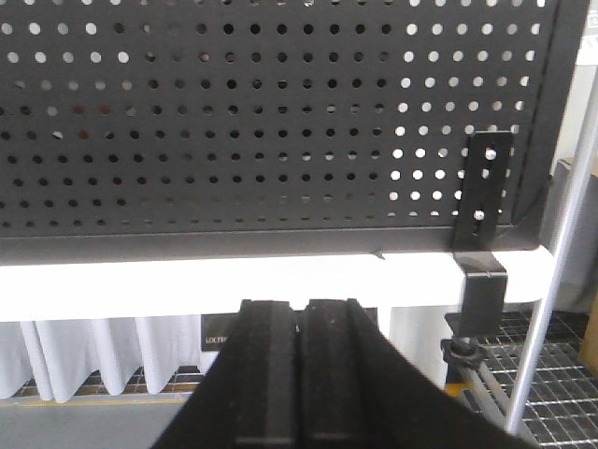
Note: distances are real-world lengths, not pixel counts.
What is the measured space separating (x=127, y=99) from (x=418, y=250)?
232 mm

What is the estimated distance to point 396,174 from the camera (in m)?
0.332

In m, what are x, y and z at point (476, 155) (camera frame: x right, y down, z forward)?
(0.124, -0.038, 0.323)

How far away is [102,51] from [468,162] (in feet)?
0.818

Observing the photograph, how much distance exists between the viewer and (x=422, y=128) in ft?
1.039

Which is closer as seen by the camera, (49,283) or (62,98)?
(62,98)

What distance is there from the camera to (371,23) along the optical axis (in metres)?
0.286

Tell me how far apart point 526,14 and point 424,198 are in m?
0.132

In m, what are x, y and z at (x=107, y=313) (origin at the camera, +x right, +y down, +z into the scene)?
(-0.132, 0.073, 0.328)

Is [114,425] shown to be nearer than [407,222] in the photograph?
No

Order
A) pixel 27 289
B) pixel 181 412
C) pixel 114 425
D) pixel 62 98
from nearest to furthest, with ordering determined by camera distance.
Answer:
1. pixel 181 412
2. pixel 62 98
3. pixel 27 289
4. pixel 114 425

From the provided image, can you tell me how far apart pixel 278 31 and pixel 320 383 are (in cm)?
25.0

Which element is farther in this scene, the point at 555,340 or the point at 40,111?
the point at 555,340

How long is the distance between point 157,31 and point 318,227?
0.554 ft

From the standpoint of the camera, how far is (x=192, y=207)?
0.332 m

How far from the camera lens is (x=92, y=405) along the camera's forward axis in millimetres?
1270

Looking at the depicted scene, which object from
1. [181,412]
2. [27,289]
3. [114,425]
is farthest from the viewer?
[114,425]

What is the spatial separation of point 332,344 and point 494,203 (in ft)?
0.921

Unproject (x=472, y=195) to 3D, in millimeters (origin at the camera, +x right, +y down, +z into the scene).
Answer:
(126, -11, 336)

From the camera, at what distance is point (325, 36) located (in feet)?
0.944

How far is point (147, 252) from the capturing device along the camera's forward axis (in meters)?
0.344

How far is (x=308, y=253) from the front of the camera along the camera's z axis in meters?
0.354

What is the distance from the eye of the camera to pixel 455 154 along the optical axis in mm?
325
